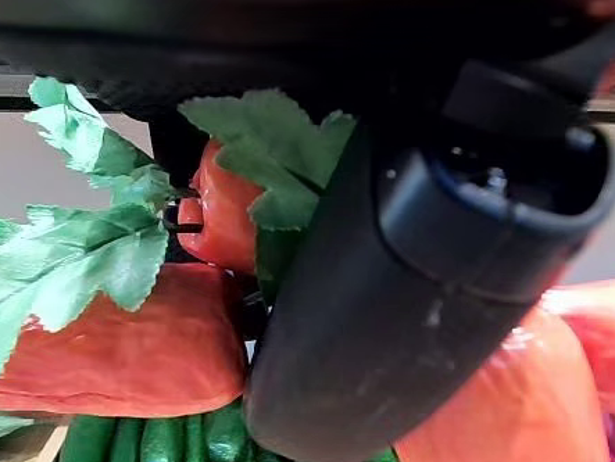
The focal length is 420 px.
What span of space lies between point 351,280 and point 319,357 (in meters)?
0.02

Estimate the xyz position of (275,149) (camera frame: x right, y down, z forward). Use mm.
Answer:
(-6, -16, 80)

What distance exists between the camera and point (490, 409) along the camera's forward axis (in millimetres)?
84

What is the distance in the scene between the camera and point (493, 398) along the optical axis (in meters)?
0.08

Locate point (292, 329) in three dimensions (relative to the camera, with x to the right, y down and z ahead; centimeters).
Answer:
(-0.3, 1.6, 7.0)

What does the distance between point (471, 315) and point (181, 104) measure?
5.7 centimetres

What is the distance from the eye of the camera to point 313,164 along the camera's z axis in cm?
7.9

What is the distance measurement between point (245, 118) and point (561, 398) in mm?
81

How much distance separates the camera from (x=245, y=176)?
8.4cm

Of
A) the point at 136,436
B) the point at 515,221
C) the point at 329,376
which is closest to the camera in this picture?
the point at 515,221

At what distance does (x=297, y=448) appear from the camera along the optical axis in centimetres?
9.1

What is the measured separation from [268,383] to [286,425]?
13 mm

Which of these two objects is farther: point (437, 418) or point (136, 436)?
point (136, 436)

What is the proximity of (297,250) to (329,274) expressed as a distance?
0.01 metres

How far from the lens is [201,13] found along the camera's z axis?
0.157 ft

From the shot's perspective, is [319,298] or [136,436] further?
[136,436]

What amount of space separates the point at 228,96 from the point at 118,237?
0.135 ft

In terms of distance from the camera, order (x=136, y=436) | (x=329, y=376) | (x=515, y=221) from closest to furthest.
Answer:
(x=515, y=221)
(x=329, y=376)
(x=136, y=436)

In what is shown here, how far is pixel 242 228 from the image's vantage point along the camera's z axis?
8.8 cm

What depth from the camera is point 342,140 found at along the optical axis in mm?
73

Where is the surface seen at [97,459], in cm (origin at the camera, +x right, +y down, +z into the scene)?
(-21.2, 23.2, 41.2)

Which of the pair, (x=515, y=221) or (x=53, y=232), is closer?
(x=515, y=221)

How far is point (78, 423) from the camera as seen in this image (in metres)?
0.45
